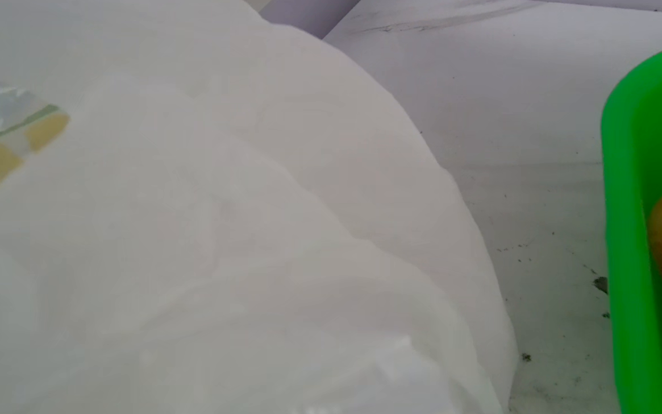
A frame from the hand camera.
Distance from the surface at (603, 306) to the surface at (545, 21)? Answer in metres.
0.317 m

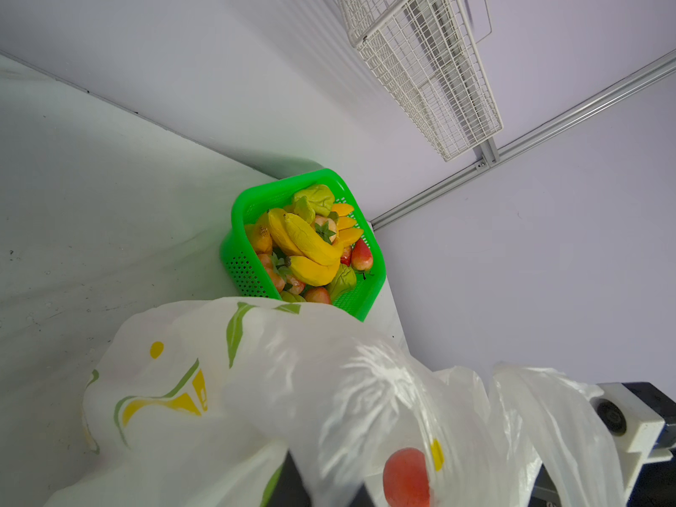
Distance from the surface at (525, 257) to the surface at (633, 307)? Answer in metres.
0.213 m

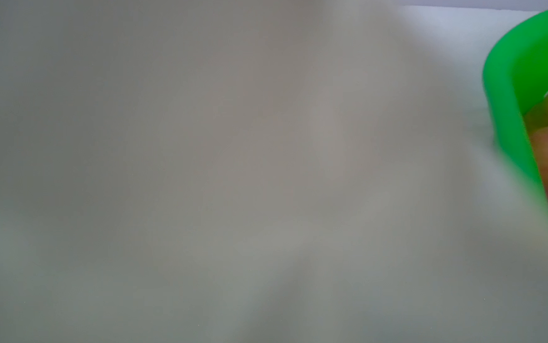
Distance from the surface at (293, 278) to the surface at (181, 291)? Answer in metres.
0.157 m

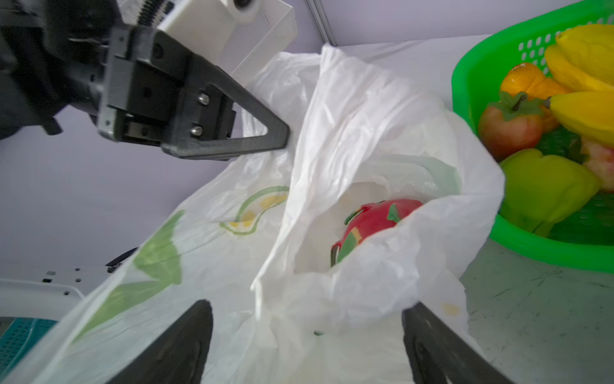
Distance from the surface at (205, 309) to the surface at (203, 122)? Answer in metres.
0.114 m

